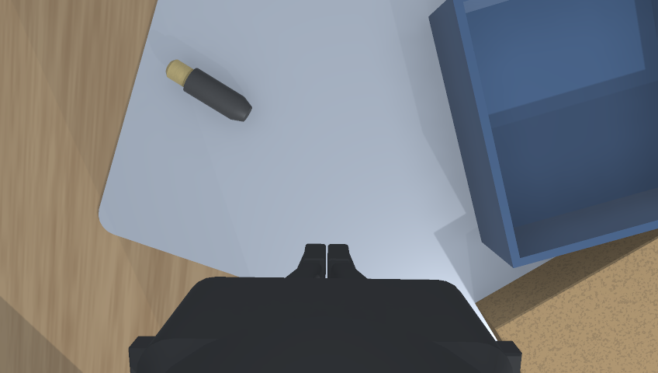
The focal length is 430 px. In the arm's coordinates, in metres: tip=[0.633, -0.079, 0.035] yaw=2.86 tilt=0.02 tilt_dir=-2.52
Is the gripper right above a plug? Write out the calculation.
Plug: at (209, 91)
Where the gripper would land: (325, 199)
Error right in the picture: about -0.068 m
Error up in the picture: about 0.066 m
Picture right, in the arm's axes = (cos(yaw), sin(yaw)) = (cos(2.86), sin(2.86)) = (-0.961, 0.278)
Picture up, in the arm's axes = (-sin(yaw), cos(yaw)) = (-0.278, -0.961)
Move = error right * picture right + error up * picture up = -0.068 * (-0.961, 0.278) + 0.066 * (-0.278, -0.961) = (0.047, -0.082) m
Goal = tip + move = (0.633, -0.079) + (0.047, -0.082) = (0.680, -0.161) m
Distance to move = sqrt(0.047^2 + (-0.082)^2) = 0.095 m
Lined up (within 0.02 m)? 0.095 >= 0.02, so no
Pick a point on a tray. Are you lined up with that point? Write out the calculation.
Tray: at (554, 119)
Where the gripper would land: (325, 199)
Error right in the picture: about 0.140 m
Error up in the picture: about 0.052 m
Picture right, in the arm's axes = (cos(yaw), sin(yaw)) = (cos(2.86), sin(2.86)) = (-0.961, 0.278)
Picture up, in the arm's axes = (-sin(yaw), cos(yaw)) = (-0.278, -0.961)
Move = error right * picture right + error up * picture up = 0.140 * (-0.961, 0.278) + 0.052 * (-0.278, -0.961) = (-0.149, -0.011) m
Goal = tip + move = (0.633, -0.079) + (-0.149, -0.011) = (0.484, -0.090) m
Distance to move = sqrt((-0.149)^2 + (-0.011)^2) = 0.149 m
Lined up (within 0.02 m)? 0.149 >= 0.02, so no
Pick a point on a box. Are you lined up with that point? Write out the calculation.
Box: at (584, 310)
Where the gripper would land: (325, 199)
Error right in the picture: about 0.151 m
Error up in the picture: about -0.058 m
Picture right, in the arm's axes = (cos(yaw), sin(yaw)) = (cos(2.86), sin(2.86)) = (-0.961, 0.278)
Picture up, in the arm's axes = (-sin(yaw), cos(yaw)) = (-0.278, -0.961)
Move = error right * picture right + error up * picture up = 0.151 * (-0.961, 0.278) + (-0.058) * (-0.278, -0.961) = (-0.129, 0.098) m
Goal = tip + move = (0.633, -0.079) + (-0.129, 0.098) = (0.504, 0.019) m
Distance to move = sqrt((-0.129)^2 + 0.098^2) = 0.162 m
Lined up (within 0.02 m)? 0.162 >= 0.02, so no
